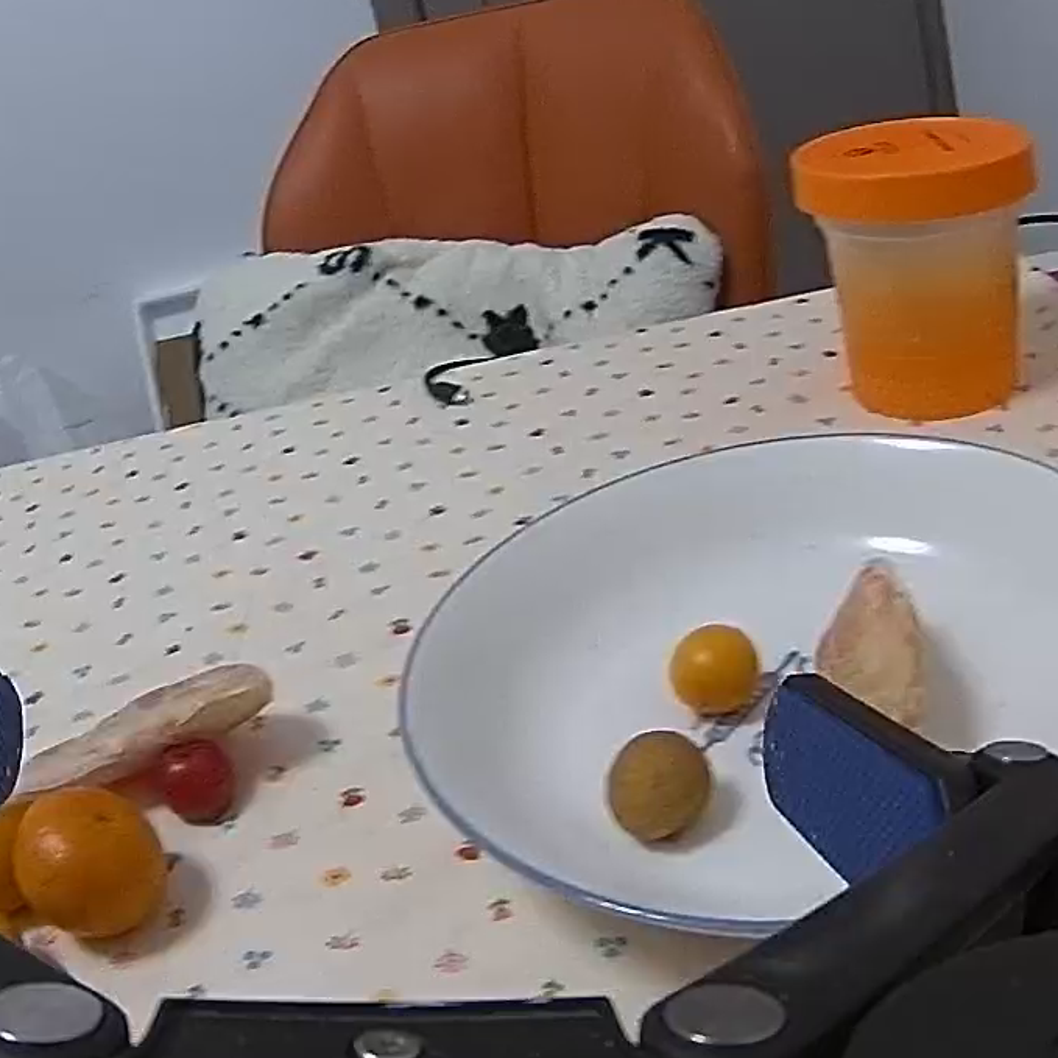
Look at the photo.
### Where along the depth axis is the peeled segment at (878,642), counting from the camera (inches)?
about 10.3in

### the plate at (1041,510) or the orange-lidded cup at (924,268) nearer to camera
the plate

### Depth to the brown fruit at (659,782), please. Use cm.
about 25.4cm

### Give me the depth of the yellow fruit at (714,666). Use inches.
about 11.5in

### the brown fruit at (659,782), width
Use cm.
about 2.7cm

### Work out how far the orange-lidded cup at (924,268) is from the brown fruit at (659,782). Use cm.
about 24.7cm

